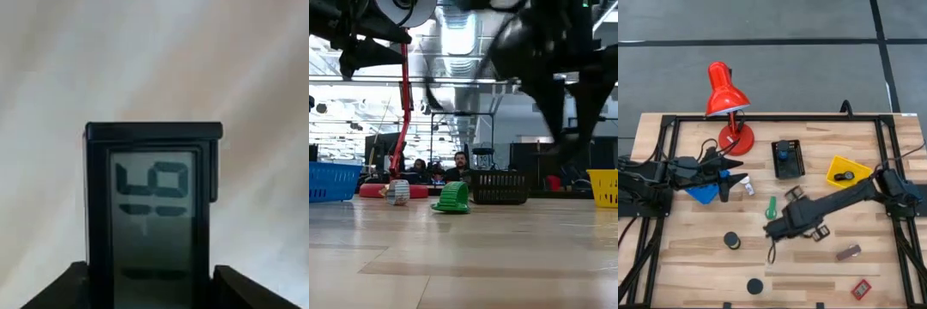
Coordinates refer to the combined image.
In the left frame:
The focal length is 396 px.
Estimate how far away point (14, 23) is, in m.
0.13
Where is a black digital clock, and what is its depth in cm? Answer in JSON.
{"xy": [152, 257], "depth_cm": 9.9}
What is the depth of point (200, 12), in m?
0.15
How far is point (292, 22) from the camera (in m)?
0.16
